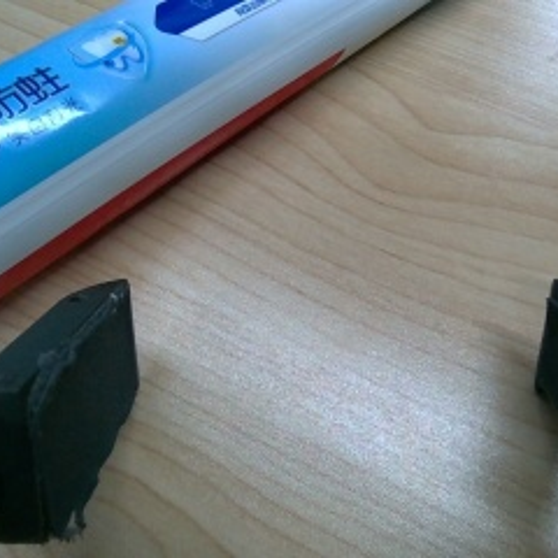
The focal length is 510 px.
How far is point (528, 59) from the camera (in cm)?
14.9
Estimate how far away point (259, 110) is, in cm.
12.6
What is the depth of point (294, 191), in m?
0.13
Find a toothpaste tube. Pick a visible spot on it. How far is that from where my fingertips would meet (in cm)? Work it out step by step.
Where the fingertips would meet: pixel (332, 307), depth: about 11.2 cm
Toothpaste tube: pixel (89, 115), depth: about 9.9 cm
Ahead = object depth - fingertip depth = 9.9 - 11.2 = -1.3 cm
Right of the fingertips: about -4.8 cm
Down from the fingertips: about -3.9 cm
Total distance = sqrt(ahead^2 + right^2 + down^2) = sqrt((-1.3)^2 + (-4.8)^2 + (-3.9)^2) = 6.3 cm
